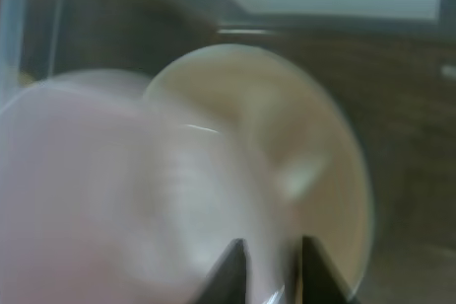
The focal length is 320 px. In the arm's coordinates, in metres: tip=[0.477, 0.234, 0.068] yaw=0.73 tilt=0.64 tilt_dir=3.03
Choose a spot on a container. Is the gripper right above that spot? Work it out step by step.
Container: at (438, 43)
Going straight down, the gripper lands at: (311, 225)
Gap right in the picture: about 0.049 m
Gap up in the picture: about 0.077 m
Picture right, in the arm's axes = (cos(yaw), sin(yaw)) = (cos(0.73), sin(0.73)) = (0.745, 0.667)
Picture up, in the arm's axes = (-sin(yaw), cos(yaw)) = (-0.667, 0.745)
Move = gap right * picture right + gap up * picture up = 0.049 * (0.745, 0.667) + 0.077 * (-0.667, 0.745) = (-0.015, 0.090) m
Goal = tip + move = (0.477, 0.234) + (-0.015, 0.090) = (0.462, 0.324) m
Length of the move = sqrt((-0.015)^2 + 0.090^2) = 0.091 m
Lined up (within 0.02 m)? 0.091 >= 0.02, so no
